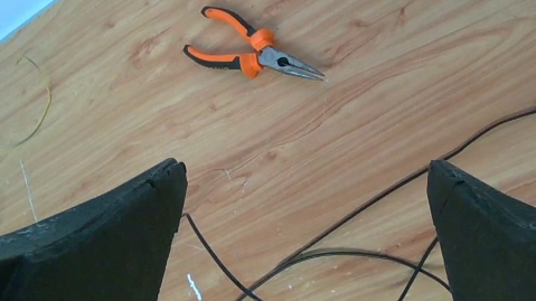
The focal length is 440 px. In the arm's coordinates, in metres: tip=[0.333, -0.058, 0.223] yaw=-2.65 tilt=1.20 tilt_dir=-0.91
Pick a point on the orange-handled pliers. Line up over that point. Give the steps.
Orange-handled pliers: pixel (264, 56)
Spot straight below the gripper: (405, 211)
Offset right in the image: about -0.116 m
Offset up in the image: about 0.140 m
Image right, in the arm's axes = (cos(yaw), sin(yaw)) = (cos(-2.65), sin(-2.65)) = (-0.882, -0.472)
Image up, in the arm's axes = (-sin(yaw), cos(yaw)) = (0.472, -0.882)
Move = offset right * image right + offset up * image up = -0.116 * (-0.882, -0.472) + 0.140 * (0.472, -0.882) = (0.168, -0.069) m
New position = tip + move = (0.333, -0.058) + (0.168, -0.069) = (0.501, -0.127) m
Distance to move = sqrt(0.168^2 + (-0.069)^2) = 0.182 m
Lined up already (within 0.02 m)? 0.182 >= 0.02, so no
